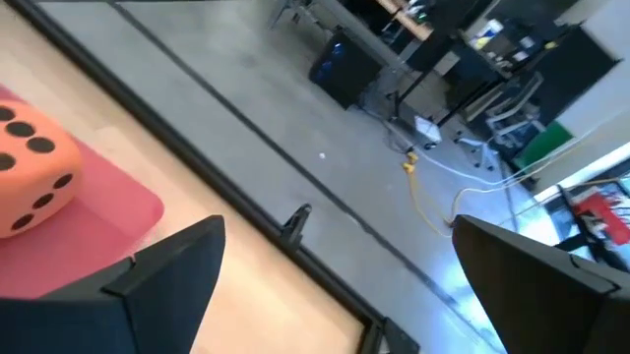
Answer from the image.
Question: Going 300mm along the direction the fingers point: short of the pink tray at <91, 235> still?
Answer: No.

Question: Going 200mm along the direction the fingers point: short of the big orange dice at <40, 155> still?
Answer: No.

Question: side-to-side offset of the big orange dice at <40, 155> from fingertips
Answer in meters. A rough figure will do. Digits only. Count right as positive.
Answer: -0.21

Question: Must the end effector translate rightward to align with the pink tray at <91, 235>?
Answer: No.

